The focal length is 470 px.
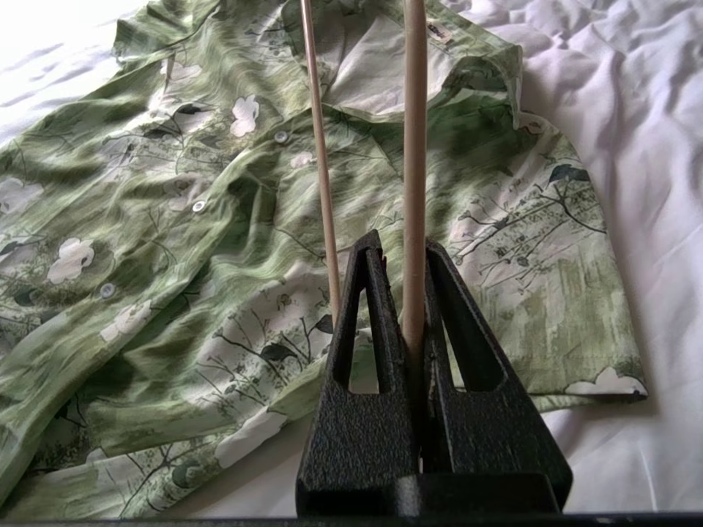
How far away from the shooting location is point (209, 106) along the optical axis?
503 mm

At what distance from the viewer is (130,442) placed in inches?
12.36

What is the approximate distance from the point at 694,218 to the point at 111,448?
435 mm

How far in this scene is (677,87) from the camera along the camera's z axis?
396 millimetres

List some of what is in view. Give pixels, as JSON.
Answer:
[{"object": "cream hanger", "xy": [414, 146]}]

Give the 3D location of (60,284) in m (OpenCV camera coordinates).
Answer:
(-0.248, 0.018, 0.402)

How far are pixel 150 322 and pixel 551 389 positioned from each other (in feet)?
0.954

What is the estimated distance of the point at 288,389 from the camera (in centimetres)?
29.7

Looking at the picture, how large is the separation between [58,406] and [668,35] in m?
0.602

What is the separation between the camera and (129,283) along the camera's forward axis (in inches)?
15.48

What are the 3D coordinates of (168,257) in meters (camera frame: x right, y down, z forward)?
(-0.157, -0.005, 0.403)

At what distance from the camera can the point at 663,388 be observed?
277mm

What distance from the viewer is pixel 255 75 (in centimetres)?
49.7

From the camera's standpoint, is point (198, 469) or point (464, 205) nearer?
point (198, 469)

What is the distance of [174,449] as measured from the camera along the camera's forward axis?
0.311 meters

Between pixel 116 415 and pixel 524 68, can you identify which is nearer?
pixel 116 415

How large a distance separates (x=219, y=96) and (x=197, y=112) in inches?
1.29

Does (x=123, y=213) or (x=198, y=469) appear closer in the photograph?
(x=198, y=469)
